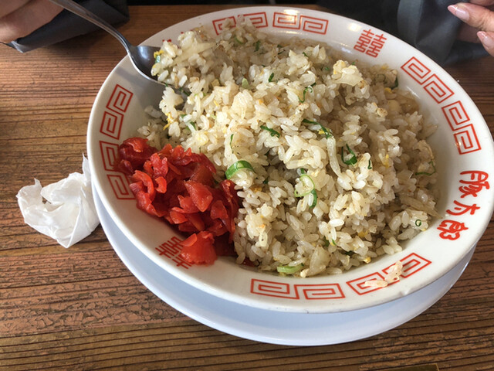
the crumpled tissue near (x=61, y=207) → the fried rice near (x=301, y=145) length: 16 cm
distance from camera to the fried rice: 27 cm
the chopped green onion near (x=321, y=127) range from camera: 28 cm
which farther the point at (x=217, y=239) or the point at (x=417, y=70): the point at (x=417, y=70)
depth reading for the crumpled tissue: 32 cm
